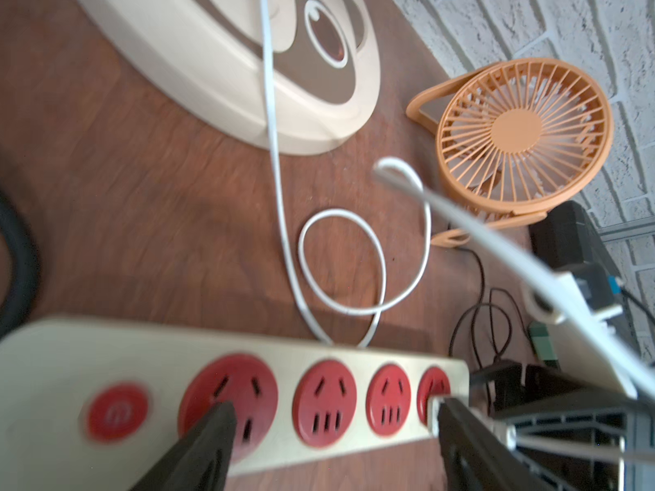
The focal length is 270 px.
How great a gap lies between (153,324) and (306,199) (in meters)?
0.108

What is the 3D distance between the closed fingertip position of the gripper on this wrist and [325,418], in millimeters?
42

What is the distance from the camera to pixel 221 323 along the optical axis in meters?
0.136

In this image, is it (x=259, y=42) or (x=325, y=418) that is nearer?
(x=325, y=418)

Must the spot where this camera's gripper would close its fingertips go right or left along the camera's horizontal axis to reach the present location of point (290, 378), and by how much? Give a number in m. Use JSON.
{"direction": "left", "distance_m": 0.021}

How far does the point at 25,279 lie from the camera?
0.097 metres

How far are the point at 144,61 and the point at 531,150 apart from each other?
0.887ft

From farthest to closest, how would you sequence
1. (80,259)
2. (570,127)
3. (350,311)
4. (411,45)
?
(411,45) > (570,127) > (350,311) > (80,259)

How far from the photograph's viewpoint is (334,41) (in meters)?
0.207

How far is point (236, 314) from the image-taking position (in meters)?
0.141

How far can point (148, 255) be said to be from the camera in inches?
4.88

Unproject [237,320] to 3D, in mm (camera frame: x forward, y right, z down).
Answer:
(141, -45, 36)

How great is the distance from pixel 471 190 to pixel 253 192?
187 mm

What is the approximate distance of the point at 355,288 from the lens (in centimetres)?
19.6

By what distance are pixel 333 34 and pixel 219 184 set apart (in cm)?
14.3

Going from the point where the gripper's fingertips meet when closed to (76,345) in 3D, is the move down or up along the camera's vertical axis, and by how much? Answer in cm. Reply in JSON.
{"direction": "up", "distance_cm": 2.4}

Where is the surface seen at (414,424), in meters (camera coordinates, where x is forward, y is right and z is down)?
(0.166, 0.054, 0.105)

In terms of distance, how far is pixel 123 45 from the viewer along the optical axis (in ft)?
0.428

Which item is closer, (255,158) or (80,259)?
(80,259)

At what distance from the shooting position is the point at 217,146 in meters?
0.156

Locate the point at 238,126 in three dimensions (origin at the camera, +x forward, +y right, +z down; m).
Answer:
(0.155, -0.049, -0.061)

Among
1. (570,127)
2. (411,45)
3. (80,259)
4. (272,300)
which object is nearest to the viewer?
(80,259)

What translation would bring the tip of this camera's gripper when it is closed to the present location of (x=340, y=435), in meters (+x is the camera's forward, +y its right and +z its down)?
(0.039, 0.003, 0.035)

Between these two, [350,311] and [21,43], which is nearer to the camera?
[21,43]

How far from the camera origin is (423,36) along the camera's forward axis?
394 millimetres

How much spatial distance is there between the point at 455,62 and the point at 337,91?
327 mm

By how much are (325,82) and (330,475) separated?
228 mm
